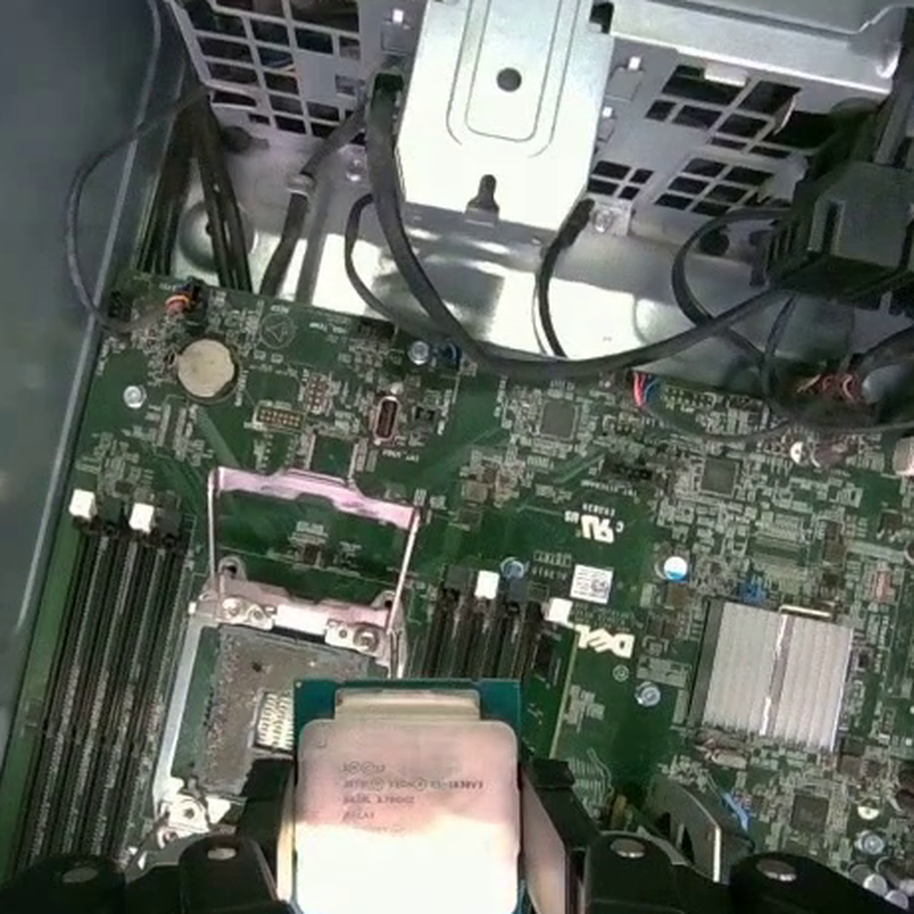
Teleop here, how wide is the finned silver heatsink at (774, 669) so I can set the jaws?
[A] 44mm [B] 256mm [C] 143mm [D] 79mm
[A]
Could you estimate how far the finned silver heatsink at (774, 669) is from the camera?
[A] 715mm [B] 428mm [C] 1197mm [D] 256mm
[D]
